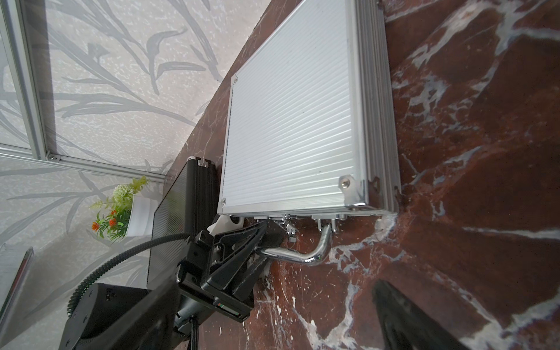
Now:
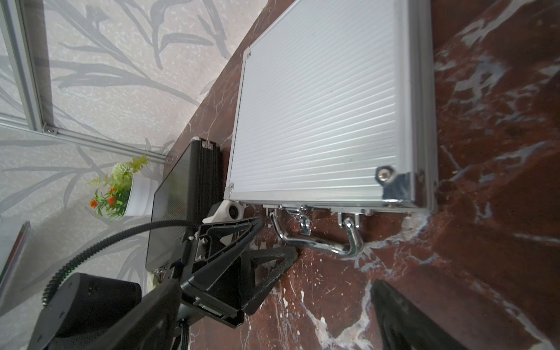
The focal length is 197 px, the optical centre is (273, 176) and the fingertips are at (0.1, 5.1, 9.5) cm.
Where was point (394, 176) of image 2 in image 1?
[353, 184]
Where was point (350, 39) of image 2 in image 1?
[316, 67]
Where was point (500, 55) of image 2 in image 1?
[441, 75]
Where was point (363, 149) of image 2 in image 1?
[329, 162]
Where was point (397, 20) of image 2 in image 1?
[349, 52]
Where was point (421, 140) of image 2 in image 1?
[373, 152]
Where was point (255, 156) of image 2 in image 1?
[242, 172]
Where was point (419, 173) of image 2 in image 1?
[372, 180]
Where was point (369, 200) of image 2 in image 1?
[335, 205]
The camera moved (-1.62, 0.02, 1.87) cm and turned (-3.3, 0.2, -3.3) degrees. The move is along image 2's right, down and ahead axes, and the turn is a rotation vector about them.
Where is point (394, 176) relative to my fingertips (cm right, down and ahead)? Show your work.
In image 1: (353, 184)
Lens distortion: small
With the camera's turn undone = (353, 184) rotated by (3.3, -0.2, 3.3) degrees = (352, 177)
Disparity in x = 352 - 394 = -42 px
Pixels from centre = 352 - 273 = 79 px
Depth = (focal length * move right - pixels from centre * move ahead) / disparity = (197 * (-1.62) - 79 * 1.87) / (-42) = (-319.14 - 147.73) / (-42) = -466.87 / (-42) = 11.1 cm
Right of the camera = (x - centre x) * depth / focal length = (394 - 273) * 11.1 / 197 = 6.8 cm
Down from the camera = (y - centre y) * depth / focal length = (176 - 176) * 11.1 / 197 = 0.0 cm
From the fingertips = (right, down, depth) - fingertips = (6.8, 0.0, 11.1) - (0.1, 5.1, 9.5) = (6.7, -5.1, 1.6) cm
Between the fingers? no
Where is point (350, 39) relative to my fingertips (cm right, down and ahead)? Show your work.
In image 1: (316, 67)
Lens distortion: small
With the camera's turn undone = (316, 67) rotated by (3.3, -0.2, 3.3) degrees = (323, 55)
Disparity in x = 323 - 350 = -27 px
Pixels from centre = 323 - 273 = 50 px
Depth = (focal length * move right - pixels from centre * move ahead) / disparity = (197 * (-1.62) - 50 * 1.87) / (-27) = (-319.14 - 93.5) / (-27) = -412.64 / (-27) = 15.3 cm
Right of the camera: about 6.0 cm
Down from the camera: about -9.9 cm
From the fingertips = (right, down, depth) - fingertips = (6.0, -9.9, 15.3) - (0.1, 5.1, 9.5) = (5.9, -15.0, 5.8) cm
Between the fingers? no
